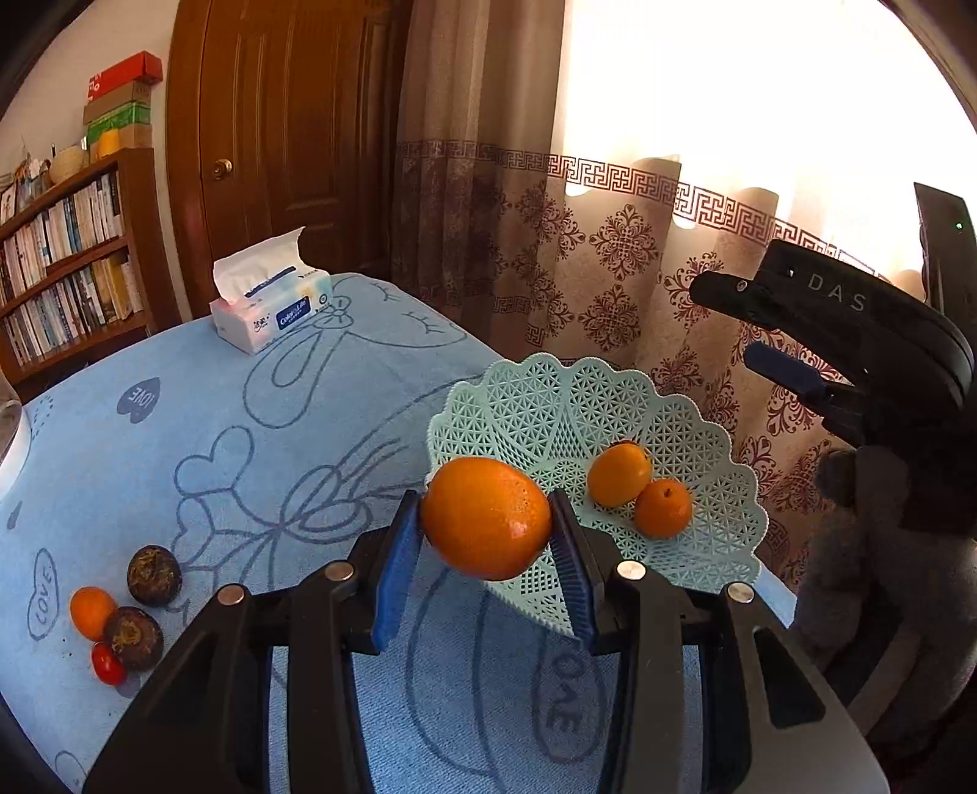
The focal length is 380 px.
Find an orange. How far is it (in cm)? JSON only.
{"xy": [483, 513], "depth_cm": 9.9}
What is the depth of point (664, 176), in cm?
51.0
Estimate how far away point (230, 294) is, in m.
0.32
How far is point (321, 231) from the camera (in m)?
1.11
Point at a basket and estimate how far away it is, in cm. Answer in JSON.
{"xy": [544, 417], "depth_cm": 28.4}
